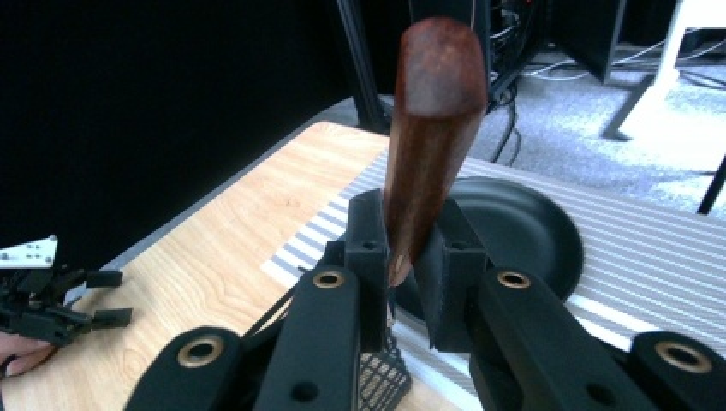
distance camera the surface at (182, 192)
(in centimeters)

Approx. 128.6 cm.

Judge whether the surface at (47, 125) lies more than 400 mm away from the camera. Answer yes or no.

Yes.

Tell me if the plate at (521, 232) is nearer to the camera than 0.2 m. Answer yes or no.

No.

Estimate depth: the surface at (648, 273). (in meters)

Approx. 0.346 m.

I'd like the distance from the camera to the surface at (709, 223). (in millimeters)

Approx. 367 mm.

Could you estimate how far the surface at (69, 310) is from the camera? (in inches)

Approx. 16.7 in.

